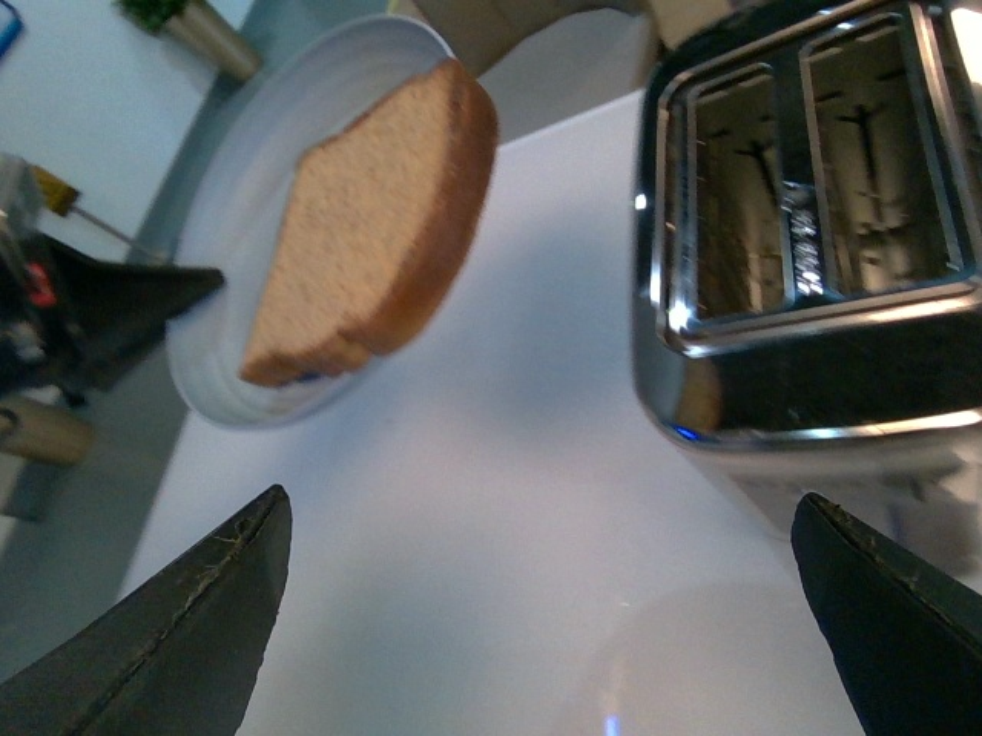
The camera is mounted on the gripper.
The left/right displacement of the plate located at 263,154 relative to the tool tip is five inches left.
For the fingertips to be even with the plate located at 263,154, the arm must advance ten inches.
